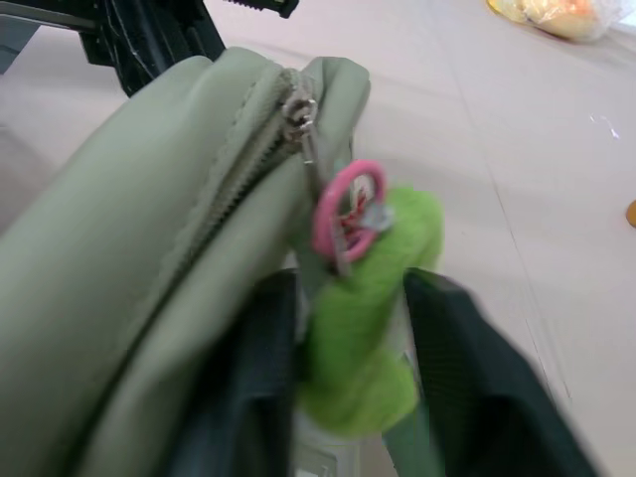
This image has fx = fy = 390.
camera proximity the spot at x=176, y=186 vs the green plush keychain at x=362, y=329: spot at x=176, y=186
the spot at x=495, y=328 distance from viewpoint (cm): 7.1
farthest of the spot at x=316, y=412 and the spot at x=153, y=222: spot at x=316, y=412
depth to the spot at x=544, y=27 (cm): 50.5
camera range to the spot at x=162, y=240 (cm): 6.3
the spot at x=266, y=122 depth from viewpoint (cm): 7.8
